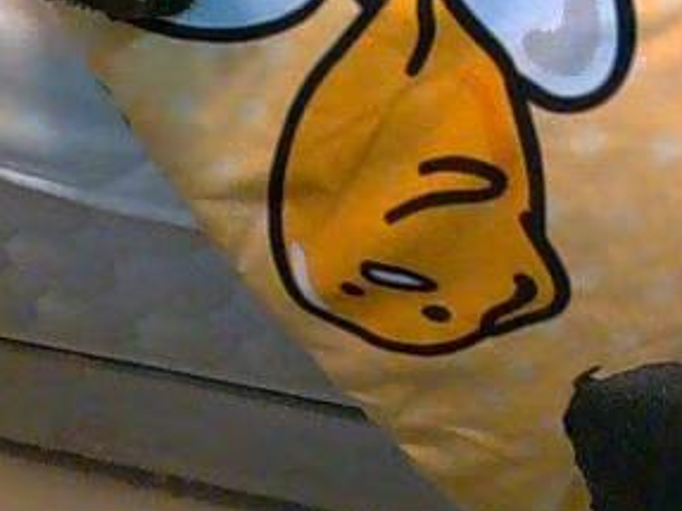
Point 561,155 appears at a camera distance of 14.2 inches.
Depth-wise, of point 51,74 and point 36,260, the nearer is point 51,74.
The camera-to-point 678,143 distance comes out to 13.6 inches.
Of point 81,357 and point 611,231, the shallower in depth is point 611,231.
